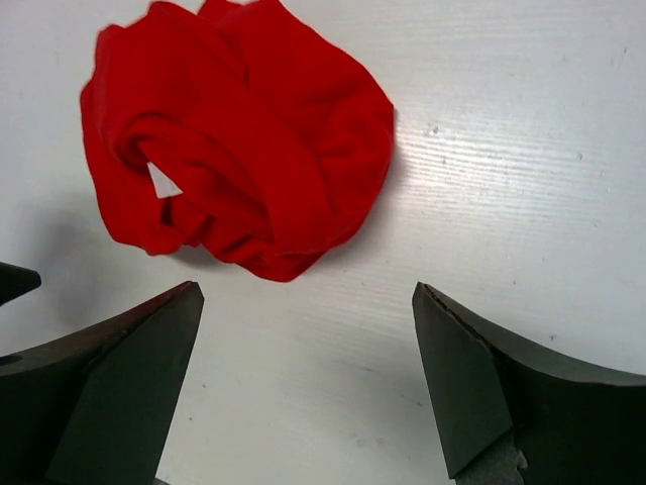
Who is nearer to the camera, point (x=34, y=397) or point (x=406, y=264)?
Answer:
Point (x=34, y=397)
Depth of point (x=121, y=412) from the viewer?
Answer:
91mm
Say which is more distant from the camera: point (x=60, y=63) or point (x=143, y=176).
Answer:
Point (x=60, y=63)
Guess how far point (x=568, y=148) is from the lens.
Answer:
244mm
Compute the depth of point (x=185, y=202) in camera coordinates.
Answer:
260mm
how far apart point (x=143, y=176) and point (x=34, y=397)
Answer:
223mm
